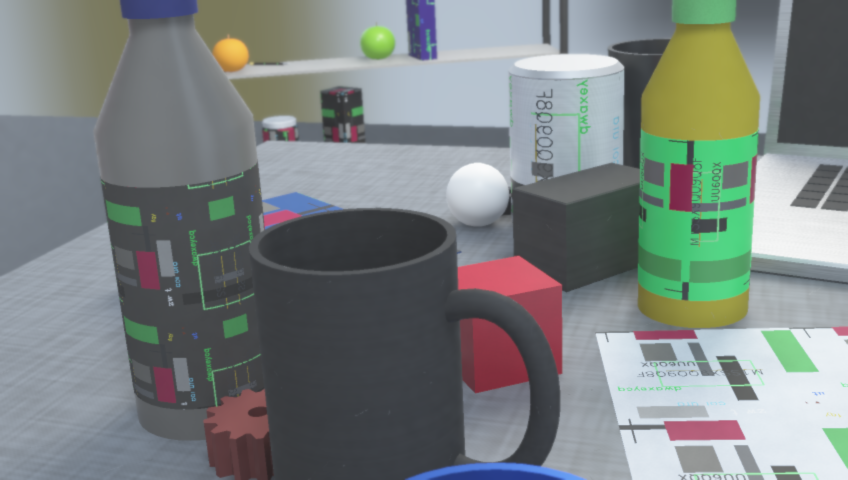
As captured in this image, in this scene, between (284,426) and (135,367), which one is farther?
(135,367)

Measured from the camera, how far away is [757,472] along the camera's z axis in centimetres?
39.0

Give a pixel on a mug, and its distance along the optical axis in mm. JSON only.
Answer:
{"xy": [378, 347], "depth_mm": 318}

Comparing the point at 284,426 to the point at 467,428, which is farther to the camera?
the point at 467,428

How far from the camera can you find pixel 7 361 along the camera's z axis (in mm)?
523

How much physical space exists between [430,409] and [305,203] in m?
0.336

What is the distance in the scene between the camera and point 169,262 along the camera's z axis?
1.343 ft

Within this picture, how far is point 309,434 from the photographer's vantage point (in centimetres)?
33.1

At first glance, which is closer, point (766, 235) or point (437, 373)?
point (437, 373)

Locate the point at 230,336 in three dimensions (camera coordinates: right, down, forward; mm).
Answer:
(-81, 41, 426)

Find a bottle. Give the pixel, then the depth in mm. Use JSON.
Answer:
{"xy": [180, 219], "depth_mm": 404}

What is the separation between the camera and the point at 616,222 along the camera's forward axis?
0.585 meters

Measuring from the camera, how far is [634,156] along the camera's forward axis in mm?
695

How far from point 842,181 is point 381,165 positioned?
366mm

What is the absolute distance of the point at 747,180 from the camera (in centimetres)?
50.2

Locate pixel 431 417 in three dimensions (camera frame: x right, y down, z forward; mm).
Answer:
(2, 59, 335)

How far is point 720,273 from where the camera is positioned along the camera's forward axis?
510 millimetres

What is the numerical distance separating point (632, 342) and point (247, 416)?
201 mm

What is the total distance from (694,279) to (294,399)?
257mm
